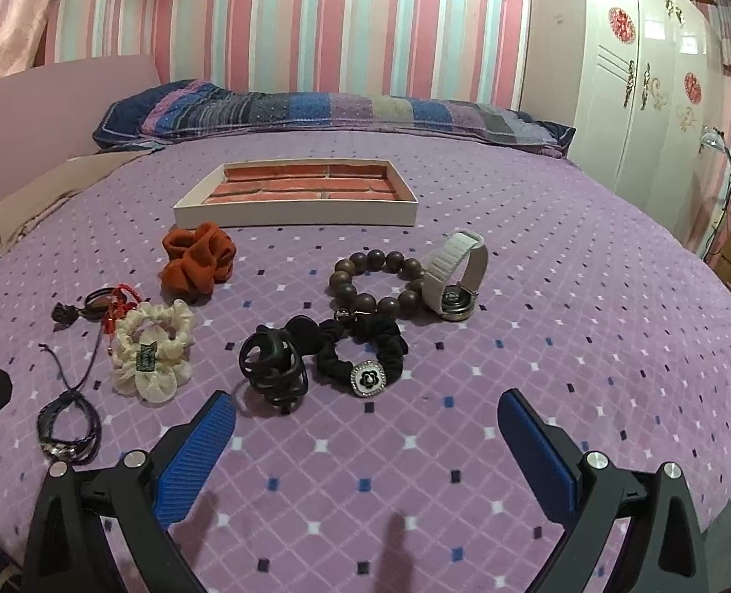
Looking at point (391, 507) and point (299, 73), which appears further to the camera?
point (299, 73)

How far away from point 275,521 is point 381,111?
1.294m

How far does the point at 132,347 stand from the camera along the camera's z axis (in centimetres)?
18.3

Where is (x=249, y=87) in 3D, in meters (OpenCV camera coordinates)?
(-0.679, -1.239, 1.480)

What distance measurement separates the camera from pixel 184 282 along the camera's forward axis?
243 mm

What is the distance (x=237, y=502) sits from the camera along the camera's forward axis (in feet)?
0.466

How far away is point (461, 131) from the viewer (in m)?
1.153

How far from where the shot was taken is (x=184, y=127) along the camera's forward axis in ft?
3.362

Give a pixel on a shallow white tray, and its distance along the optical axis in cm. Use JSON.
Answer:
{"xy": [297, 216], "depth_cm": 39.2}

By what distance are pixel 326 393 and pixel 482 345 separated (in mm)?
129

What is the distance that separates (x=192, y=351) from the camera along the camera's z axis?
21.5 cm

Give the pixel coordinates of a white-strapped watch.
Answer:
[454, 275]

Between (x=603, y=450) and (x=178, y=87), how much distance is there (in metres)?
2.020

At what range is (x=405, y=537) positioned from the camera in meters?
0.136

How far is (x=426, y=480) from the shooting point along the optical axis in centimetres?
16.0

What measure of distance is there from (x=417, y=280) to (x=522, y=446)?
0.669 ft

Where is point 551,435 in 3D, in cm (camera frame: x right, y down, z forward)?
(5.4, 4.0, 7.4)

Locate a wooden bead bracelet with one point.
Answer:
[377,286]

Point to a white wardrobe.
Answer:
(637, 91)

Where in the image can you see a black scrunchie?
(364, 360)

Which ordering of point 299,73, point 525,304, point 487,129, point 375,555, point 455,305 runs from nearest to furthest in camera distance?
point 375,555
point 455,305
point 525,304
point 487,129
point 299,73

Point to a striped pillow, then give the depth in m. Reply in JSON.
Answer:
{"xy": [333, 114], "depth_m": 1.083}

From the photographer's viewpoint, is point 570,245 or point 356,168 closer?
point 570,245
